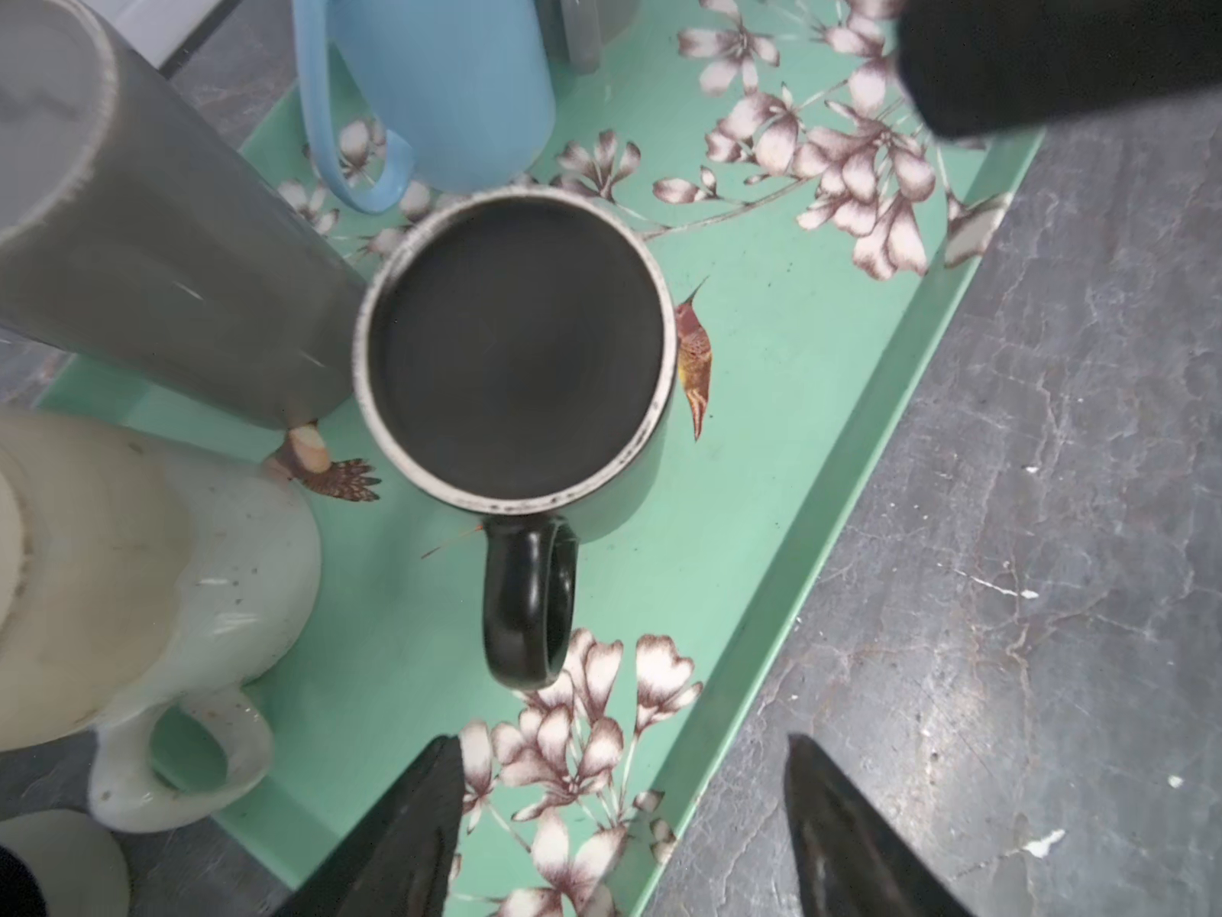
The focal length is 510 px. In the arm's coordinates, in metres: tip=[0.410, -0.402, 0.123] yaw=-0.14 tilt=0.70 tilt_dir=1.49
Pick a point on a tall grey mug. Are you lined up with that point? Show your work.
Tall grey mug: at (95, 238)
Where the gripper would land, going straight down: (631, 673)
Offset right in the image ≈ -0.127 m
Offset up in the image ≈ 0.107 m
Image right, in the arm's axes = (cos(yaw), sin(yaw)) = (cos(-0.14), sin(-0.14)) = (0.990, -0.140)
Image up, in the arm's axes = (-sin(yaw), cos(yaw)) = (0.140, 0.990)
Move = offset right × image right + offset up × image up = -0.127 × (0.990, -0.140) + 0.107 × (0.140, 0.990) = (-0.111, 0.124) m
New position = tip + move = (0.410, -0.402) + (-0.111, 0.124) = (0.299, -0.278) m
Distance to move = √((-0.111)² + 0.124²) = 0.166 m
Lined up (within 0.02 m)? 0.166 ≥ 0.02, so no
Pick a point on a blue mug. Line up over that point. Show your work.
Blue mug: at (452, 86)
Where the gripper would land, going straight down: (631, 673)
Offset right in the image ≈ -0.067 m
Offset up in the image ≈ 0.207 m
Image right, in the arm's axes = (cos(yaw), sin(yaw)) = (cos(-0.14), sin(-0.14)) = (0.990, -0.140)
Image up, in the arm's axes = (-sin(yaw), cos(yaw)) = (0.140, 0.990)
Move = offset right × image right + offset up × image up = -0.067 × (0.990, -0.140) + 0.207 × (0.140, 0.990) = (-0.037, 0.214) m
New position = tip + move = (0.410, -0.402) + (-0.037, 0.214) = (0.373, -0.188) m
Distance to move = √((-0.037)² + 0.214²) = 0.217 m
Lined up already (within 0.02 m)? 0.217 ≥ 0.02, so no
